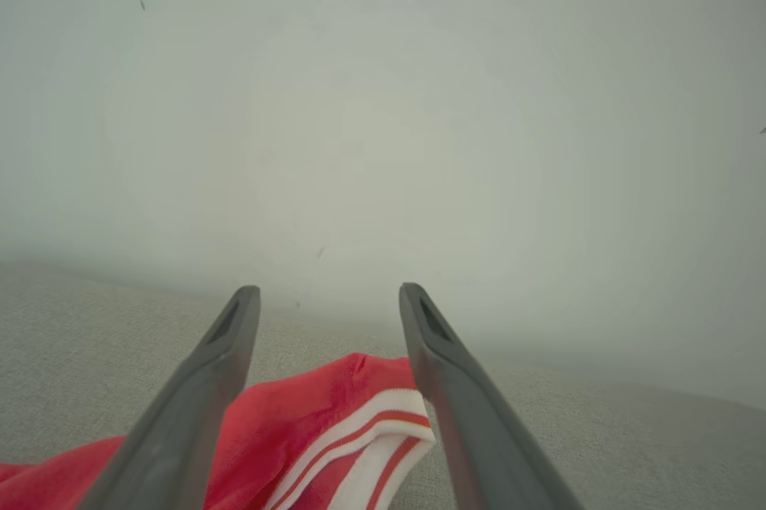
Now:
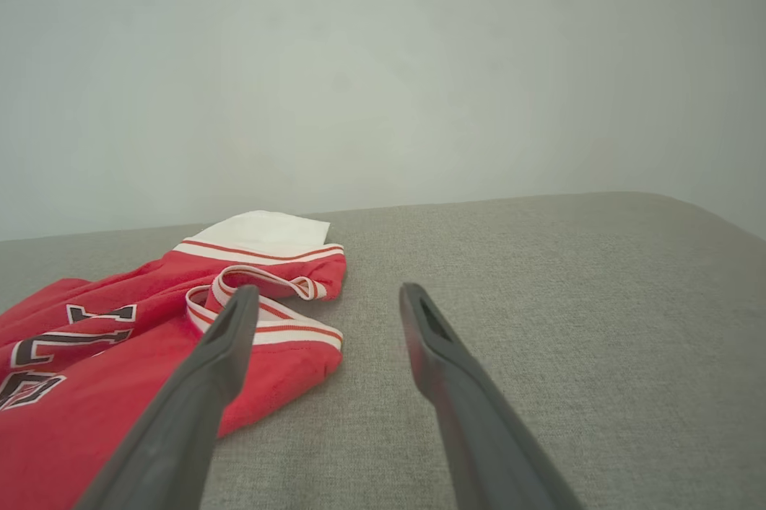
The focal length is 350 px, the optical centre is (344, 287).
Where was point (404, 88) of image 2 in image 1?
[524, 172]
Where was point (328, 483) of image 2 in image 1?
out of view
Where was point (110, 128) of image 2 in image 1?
[113, 145]
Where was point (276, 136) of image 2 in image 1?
[326, 198]
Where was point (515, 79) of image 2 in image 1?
[691, 193]
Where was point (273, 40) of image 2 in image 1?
[348, 72]
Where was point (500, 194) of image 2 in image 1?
[614, 328]
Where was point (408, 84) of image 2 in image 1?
[532, 168]
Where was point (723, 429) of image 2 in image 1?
out of view
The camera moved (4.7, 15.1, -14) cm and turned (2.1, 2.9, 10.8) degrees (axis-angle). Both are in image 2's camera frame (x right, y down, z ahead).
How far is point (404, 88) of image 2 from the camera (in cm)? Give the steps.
Same point in image 1: (524, 172)
Lens distortion: small
With the camera's turn undone = (524, 172) rotated by (-2.1, -2.9, -10.8) degrees = (478, 160)
Shift in x = 478 - 404 = 74 px
Pixels from centre = 478 - 344 = 134 px
Depth = (focal length * move right - pixels from centre * move ahead) / shift = (350 * 4.7 - 134 * (-14)) / 74 = (1645 - (-1876)) / 74 = 3521 / 74 = 47.6 cm
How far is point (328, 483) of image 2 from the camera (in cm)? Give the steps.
Same point in image 1: out of view, so can't triangulate
Depth by eye ~ 15.8 cm
